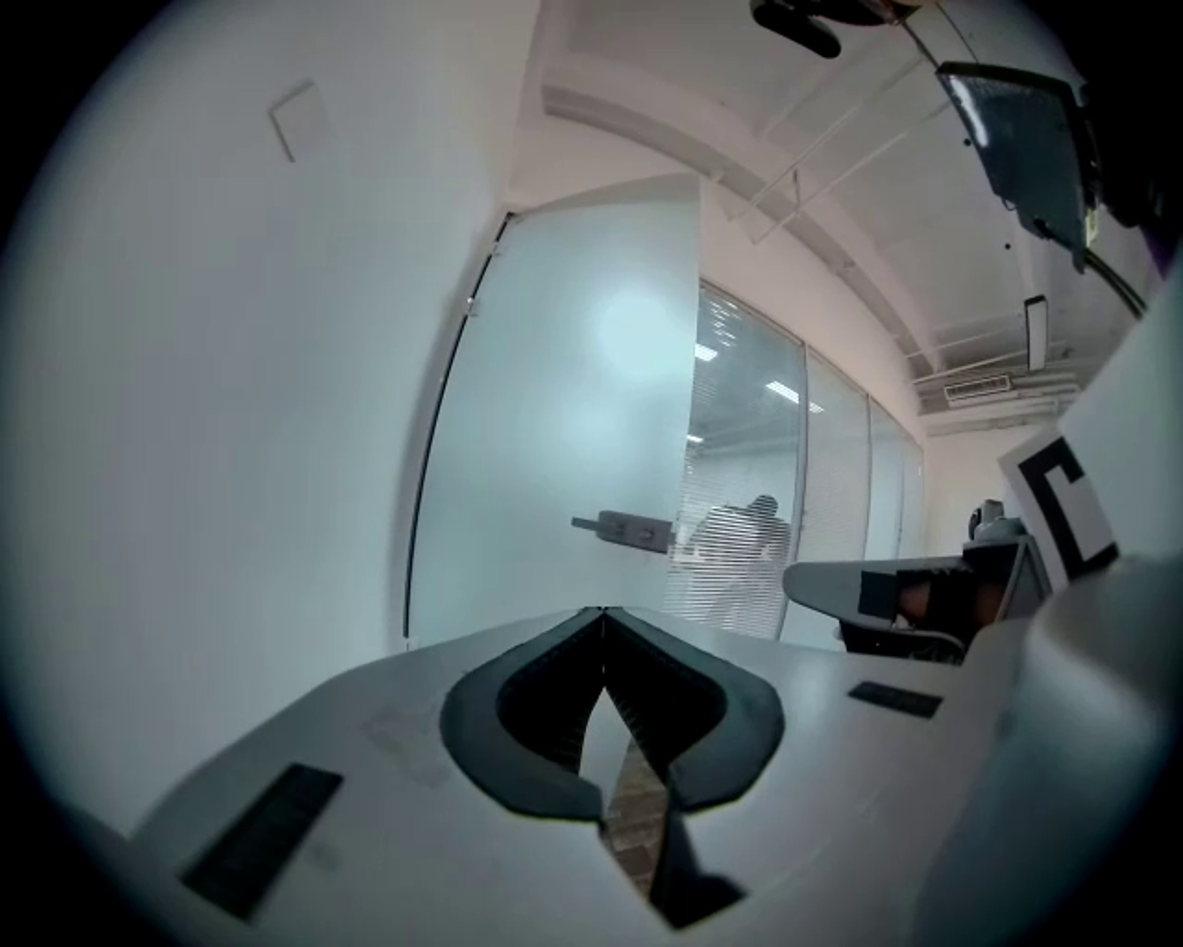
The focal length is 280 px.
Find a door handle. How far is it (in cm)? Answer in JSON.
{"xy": [647, 533], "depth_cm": 62.7}
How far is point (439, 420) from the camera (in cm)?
97.5
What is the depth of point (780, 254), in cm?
162.8
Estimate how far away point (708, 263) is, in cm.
138.6
